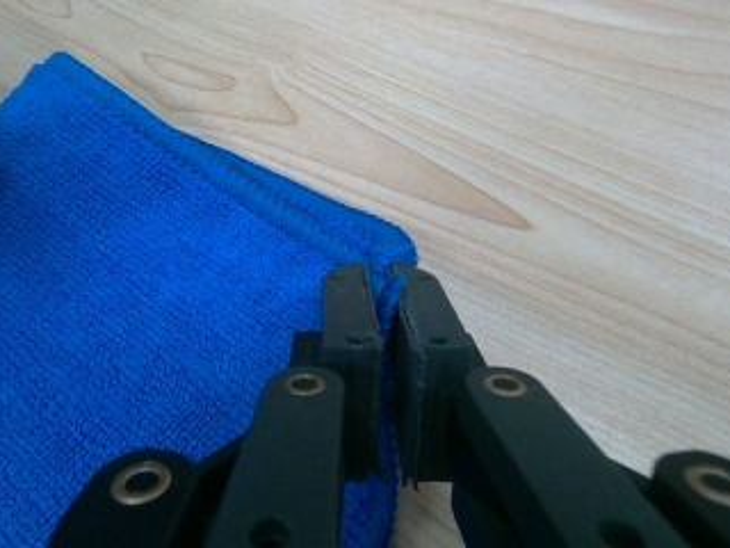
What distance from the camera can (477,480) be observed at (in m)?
0.067

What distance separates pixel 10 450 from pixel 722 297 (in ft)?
0.506

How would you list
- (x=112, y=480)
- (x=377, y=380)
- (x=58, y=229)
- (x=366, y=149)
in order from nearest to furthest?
(x=112, y=480), (x=377, y=380), (x=58, y=229), (x=366, y=149)

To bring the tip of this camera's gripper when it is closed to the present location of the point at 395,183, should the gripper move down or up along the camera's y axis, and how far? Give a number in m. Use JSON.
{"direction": "up", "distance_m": 0.031}

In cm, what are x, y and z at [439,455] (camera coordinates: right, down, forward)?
(1.1, 2.8, 7.7)

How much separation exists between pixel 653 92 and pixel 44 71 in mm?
170

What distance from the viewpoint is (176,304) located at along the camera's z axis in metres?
0.099

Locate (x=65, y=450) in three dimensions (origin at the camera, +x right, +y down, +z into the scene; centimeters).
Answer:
(-5.6, 3.3, 8.8)

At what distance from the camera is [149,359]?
0.095 meters

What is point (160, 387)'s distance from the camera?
0.306 feet

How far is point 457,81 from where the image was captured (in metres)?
0.149

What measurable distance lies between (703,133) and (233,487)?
149 millimetres

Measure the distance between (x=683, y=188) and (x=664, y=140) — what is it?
15mm

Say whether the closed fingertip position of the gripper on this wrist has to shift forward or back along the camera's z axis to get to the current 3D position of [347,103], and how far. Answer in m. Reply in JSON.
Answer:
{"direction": "forward", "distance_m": 0.035}

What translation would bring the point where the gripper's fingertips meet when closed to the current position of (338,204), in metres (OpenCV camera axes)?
(-0.008, -0.022, 0.001)

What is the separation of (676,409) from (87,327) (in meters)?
0.125

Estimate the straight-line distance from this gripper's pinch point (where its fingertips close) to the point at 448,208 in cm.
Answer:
3.6

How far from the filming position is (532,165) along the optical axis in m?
0.136

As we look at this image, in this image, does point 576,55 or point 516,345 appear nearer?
point 516,345

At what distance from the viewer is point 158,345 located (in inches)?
3.79

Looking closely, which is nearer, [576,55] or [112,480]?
[112,480]

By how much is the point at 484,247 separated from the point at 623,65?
74mm

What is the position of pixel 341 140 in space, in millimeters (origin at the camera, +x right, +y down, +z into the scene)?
(-7, -38, 142)

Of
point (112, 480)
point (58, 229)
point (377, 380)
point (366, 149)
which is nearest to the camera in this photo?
point (112, 480)

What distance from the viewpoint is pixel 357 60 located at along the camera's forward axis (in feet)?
0.505

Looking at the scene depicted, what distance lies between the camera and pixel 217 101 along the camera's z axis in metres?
0.150

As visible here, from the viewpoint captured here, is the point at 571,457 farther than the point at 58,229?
No
